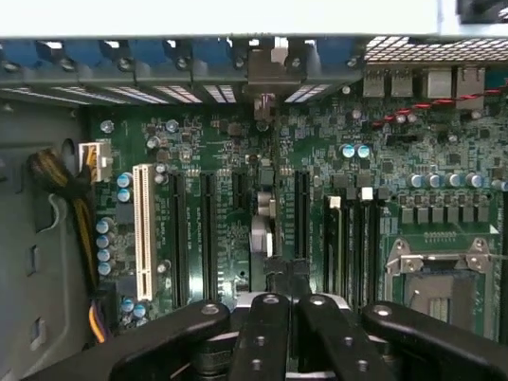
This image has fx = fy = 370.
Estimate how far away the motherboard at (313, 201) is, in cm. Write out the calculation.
Real size ≈ 27.3 cm
Endpoints: (97, 197), (503, 205)
Size in the image = √((503 - 97)² + (205 - 197)²) = 406 px
Distance from the camera = focal length × real size / size in the image = 370 × 27.3 / 406 = 24.9 cm
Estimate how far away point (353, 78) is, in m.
0.138
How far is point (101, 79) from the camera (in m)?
0.134
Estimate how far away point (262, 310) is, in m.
0.101
